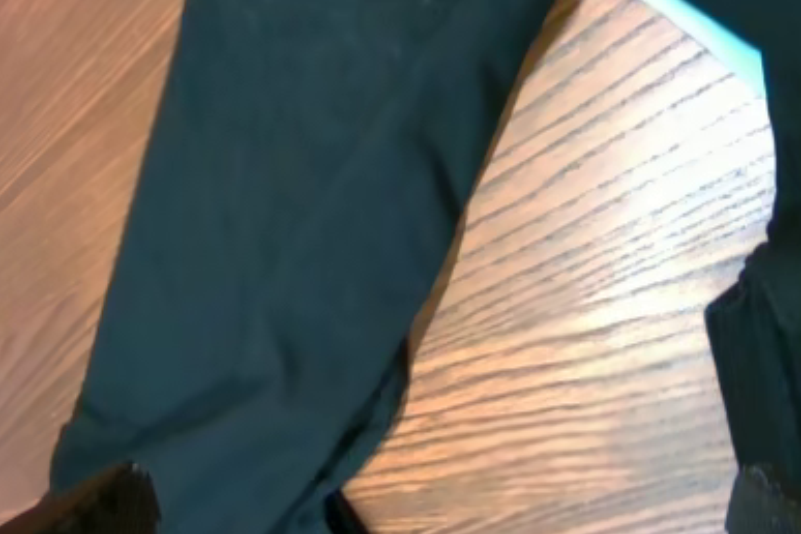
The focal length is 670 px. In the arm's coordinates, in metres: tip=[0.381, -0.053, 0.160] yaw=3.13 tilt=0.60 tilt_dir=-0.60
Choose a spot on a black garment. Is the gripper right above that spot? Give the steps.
Black garment: at (352, 50)
Where the gripper would land: (677, 306)
Offset right in the picture: about -0.145 m
Offset up in the picture: about 0.103 m
Picture right, in the arm's axes = (cos(yaw), sin(yaw)) = (cos(3.13), sin(3.13)) = (-1.000, 0.012)
Picture up, in the arm's axes = (-sin(yaw), cos(yaw)) = (-0.012, -1.000)
Move = offset right * picture right + offset up * picture up = -0.145 * (-1.000, 0.012) + 0.103 * (-0.012, -1.000) = (0.144, -0.105) m
Target = tip + move = (0.381, -0.053) + (0.144, -0.105) = (0.525, -0.158) m
Distance to move = sqrt(0.144^2 + (-0.105)^2) = 0.178 m
Lined up (within 0.02 m)? 0.178 >= 0.02, so no
